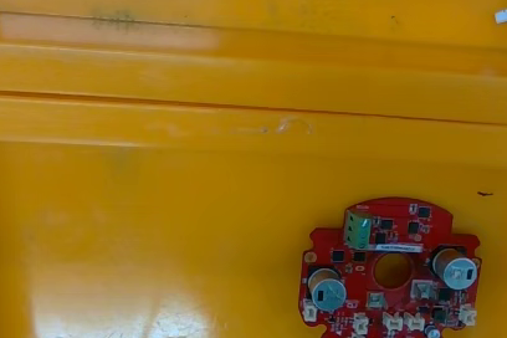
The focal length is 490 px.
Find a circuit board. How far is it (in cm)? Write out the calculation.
Location: (395, 281)
Edge pixels: (301, 274), (476, 290)
Size in the image = √((476 − 301)² + (290 − 274)²) = 176 px
Actual size ≈ 9.1 cm
Distance from the camera = focal length × actual size / size in the image = 490 × 9.1 / 176 = 25.3 cm
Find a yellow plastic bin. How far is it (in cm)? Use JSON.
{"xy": [129, 195], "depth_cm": 23.3}
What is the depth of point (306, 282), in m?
0.243
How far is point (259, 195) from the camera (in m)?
0.236
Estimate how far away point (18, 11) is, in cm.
20.4
